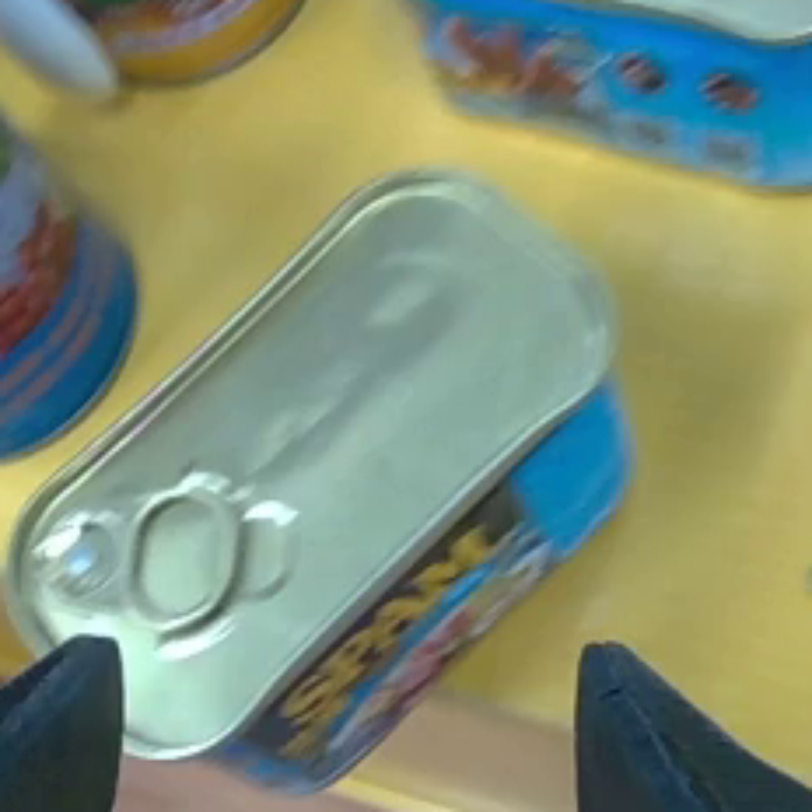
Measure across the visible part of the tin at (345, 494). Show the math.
Actual size ≈ 6.7 cm
Edge pixels: (203, 346), (482, 636)
Size in pixels = √((482 - 203)² + (636 - 346)²) = 402 px
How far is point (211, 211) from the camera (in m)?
0.30
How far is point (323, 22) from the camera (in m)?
0.31
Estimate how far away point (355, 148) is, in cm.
29.1
